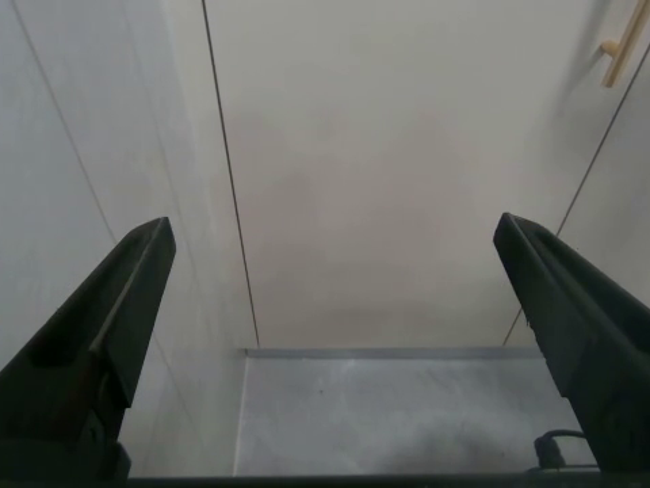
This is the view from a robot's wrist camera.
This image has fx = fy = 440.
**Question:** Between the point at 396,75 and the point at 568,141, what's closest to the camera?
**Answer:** The point at 396,75.

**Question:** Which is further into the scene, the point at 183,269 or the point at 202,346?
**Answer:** The point at 202,346.

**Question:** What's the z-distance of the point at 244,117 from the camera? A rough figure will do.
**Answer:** 0.42 meters.

